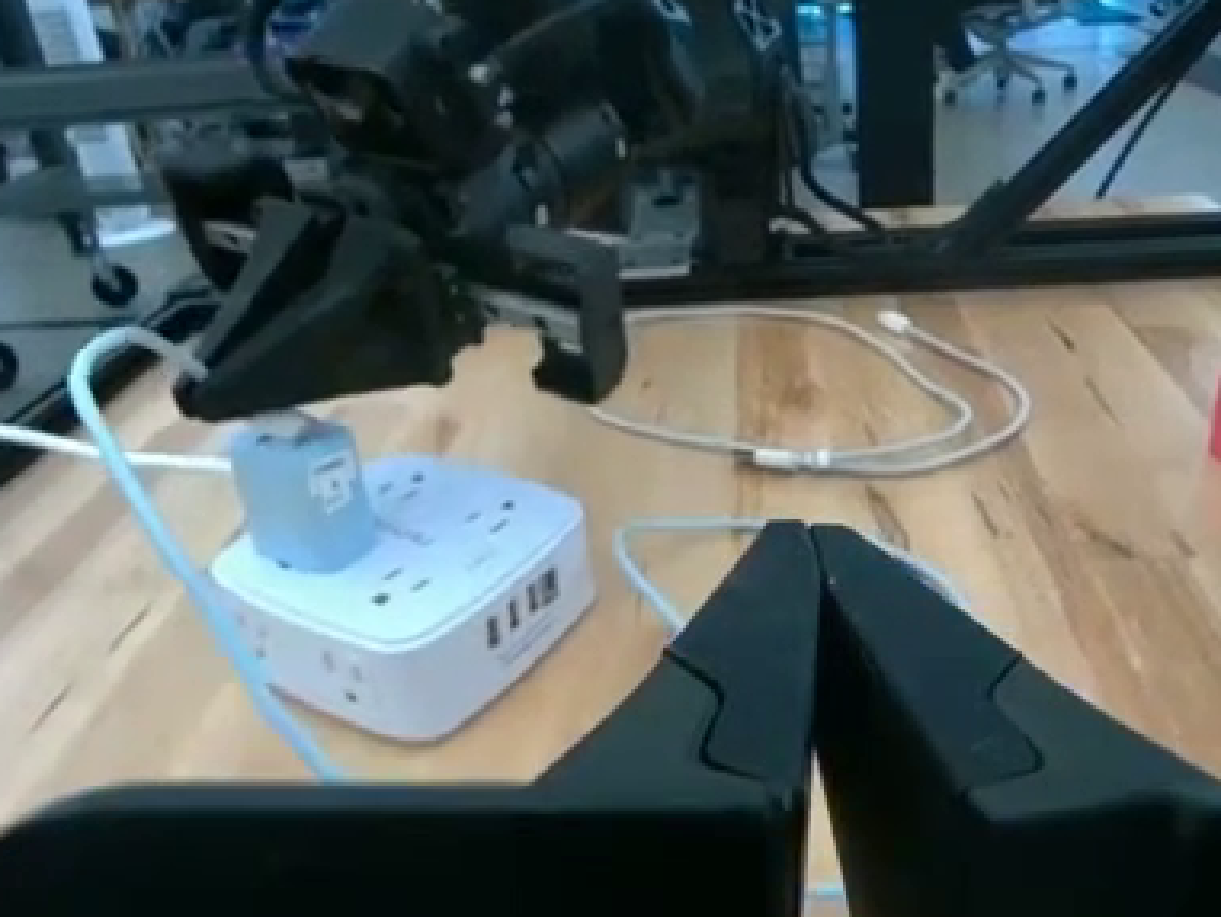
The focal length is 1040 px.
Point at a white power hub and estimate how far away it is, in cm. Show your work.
Location: (398, 639)
Edge pixels: (270, 677), (576, 502)
Apparent span = sqrt((576 - 270)^2 + (677 - 502)^2) = 353 px
True span: about 11.5 cm
Depth = focal length * true span / apparent span = 1040 * 11.5 / 353 = 33.9 cm
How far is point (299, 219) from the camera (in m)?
0.35
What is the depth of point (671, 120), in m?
0.47
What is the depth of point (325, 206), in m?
0.35
